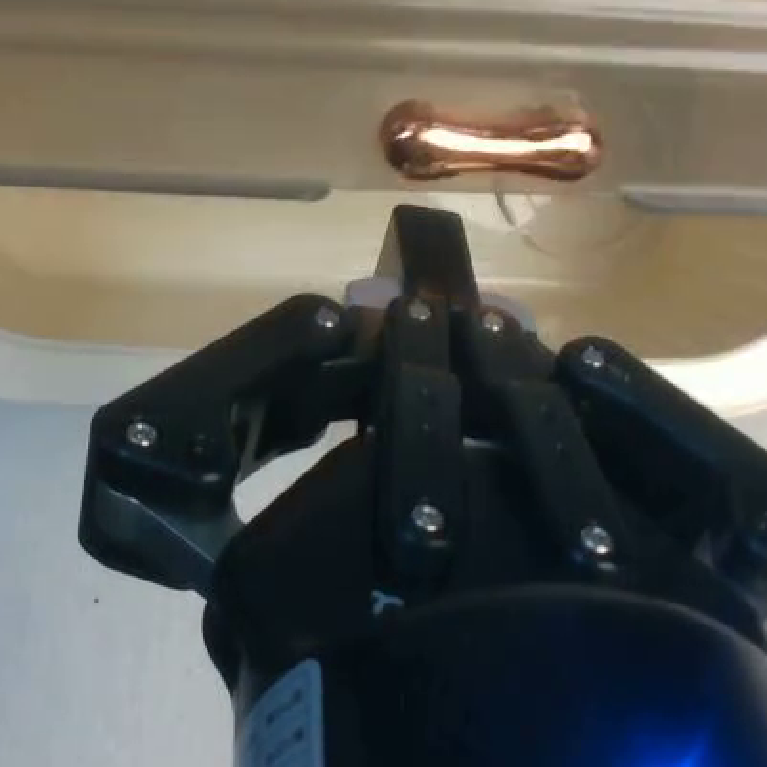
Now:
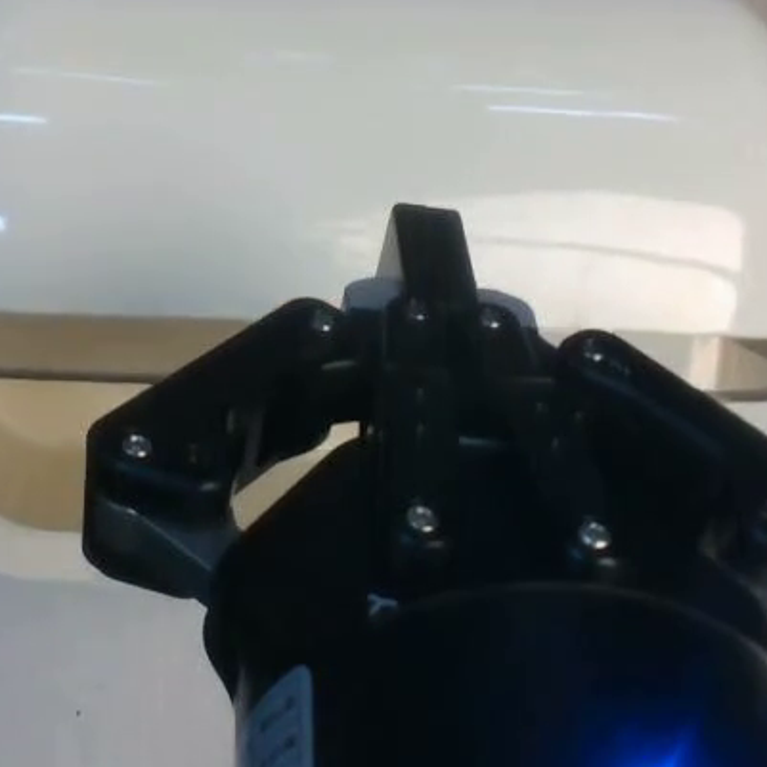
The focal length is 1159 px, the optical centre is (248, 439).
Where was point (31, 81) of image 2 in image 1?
out of view
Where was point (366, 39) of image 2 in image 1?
out of view
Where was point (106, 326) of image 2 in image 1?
out of view
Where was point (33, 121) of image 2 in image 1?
out of view
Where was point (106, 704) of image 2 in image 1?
[132, 592]
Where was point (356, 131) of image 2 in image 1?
out of view
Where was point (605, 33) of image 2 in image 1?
out of view
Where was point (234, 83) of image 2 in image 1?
out of view
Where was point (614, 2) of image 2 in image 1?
out of view
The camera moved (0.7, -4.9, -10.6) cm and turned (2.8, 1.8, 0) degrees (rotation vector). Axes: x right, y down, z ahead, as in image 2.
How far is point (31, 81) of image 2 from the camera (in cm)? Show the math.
In image 1: out of view, so can't triangulate
Depth: about 31.7 cm
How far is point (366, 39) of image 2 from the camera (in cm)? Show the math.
In image 1: out of view, so can't triangulate
Depth: about 32.3 cm
